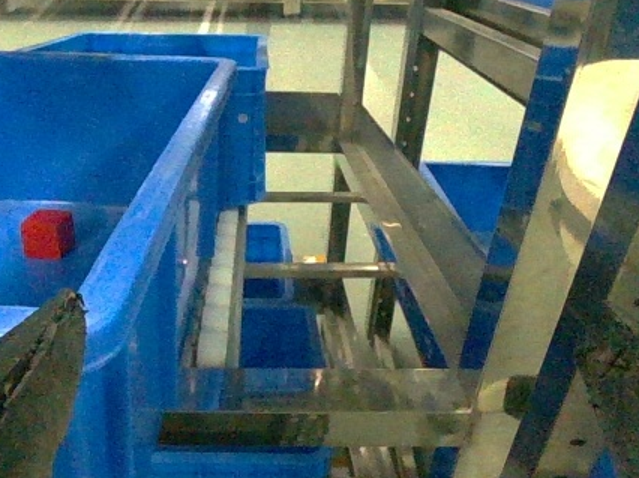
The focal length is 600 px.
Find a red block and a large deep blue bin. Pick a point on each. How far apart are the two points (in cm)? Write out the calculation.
Red block: at (45, 231), depth ≈ 54.7 cm
Large deep blue bin: at (242, 123), depth ≈ 67.0 cm
Gap in the image plane ≈ 20.5 cm
Depth gap = 67.0 - 54.7 = 12.3 cm
Total distance = sqrt(gap in the image plane^2 + depth gap^2) = sqrt(20.5^2 + 12.3^2) = 23.9 cm
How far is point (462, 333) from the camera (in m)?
0.497
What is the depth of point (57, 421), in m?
0.089
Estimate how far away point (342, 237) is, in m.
1.210
